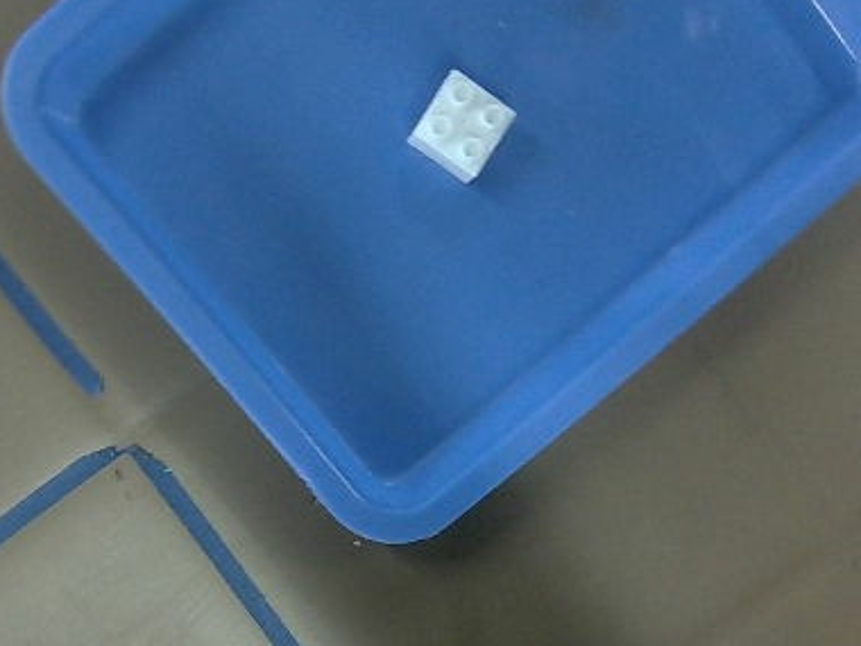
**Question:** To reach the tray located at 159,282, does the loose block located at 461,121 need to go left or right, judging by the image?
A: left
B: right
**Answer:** A: left

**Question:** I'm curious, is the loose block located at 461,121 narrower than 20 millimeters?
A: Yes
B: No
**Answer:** B: No

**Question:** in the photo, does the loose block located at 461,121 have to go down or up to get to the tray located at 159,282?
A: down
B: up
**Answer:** A: down

